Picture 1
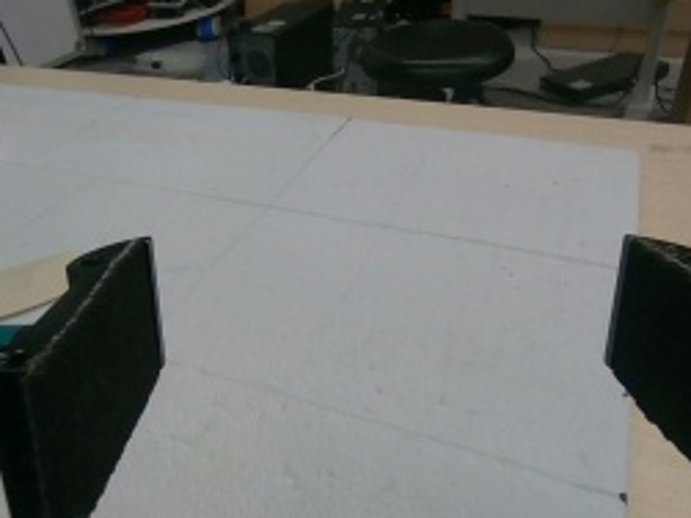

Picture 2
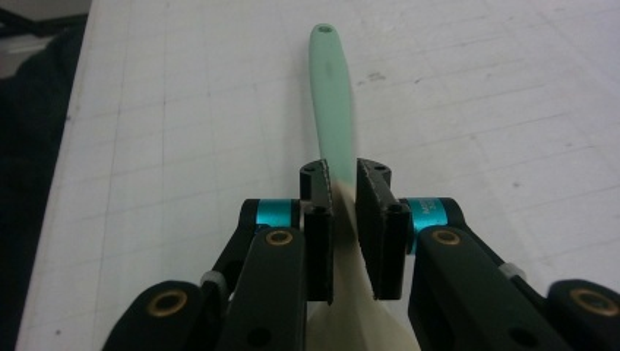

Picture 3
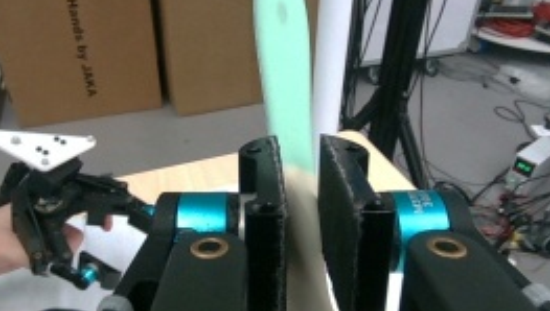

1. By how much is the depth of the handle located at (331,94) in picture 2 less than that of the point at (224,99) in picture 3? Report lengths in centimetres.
190.2 cm
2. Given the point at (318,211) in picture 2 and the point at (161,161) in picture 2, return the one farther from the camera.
The point at (161,161) in picture 2
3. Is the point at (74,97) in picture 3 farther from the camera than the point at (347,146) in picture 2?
Yes
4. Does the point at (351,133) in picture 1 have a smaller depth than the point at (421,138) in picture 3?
Yes
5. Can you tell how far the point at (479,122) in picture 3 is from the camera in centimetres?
About 214.9 cm
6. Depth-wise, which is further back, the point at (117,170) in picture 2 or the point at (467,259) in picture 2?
The point at (117,170) in picture 2
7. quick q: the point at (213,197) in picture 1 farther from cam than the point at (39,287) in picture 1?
Yes
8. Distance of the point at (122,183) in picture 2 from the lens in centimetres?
About 14.8 cm
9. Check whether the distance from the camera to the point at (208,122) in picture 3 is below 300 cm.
Yes
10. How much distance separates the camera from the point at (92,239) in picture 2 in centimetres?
About 13.4 cm
